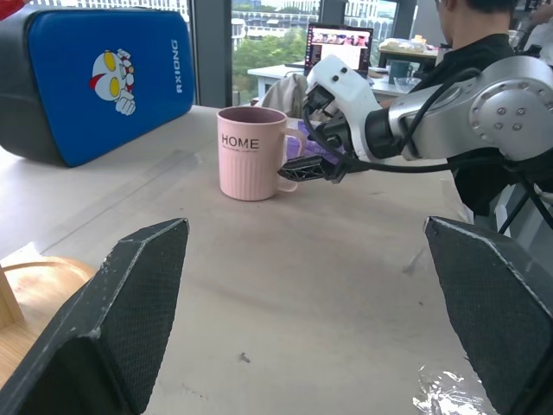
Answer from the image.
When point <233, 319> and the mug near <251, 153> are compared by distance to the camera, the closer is point <233, 319>.
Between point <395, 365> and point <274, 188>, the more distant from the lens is point <274, 188>.
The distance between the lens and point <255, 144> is 342 millimetres.
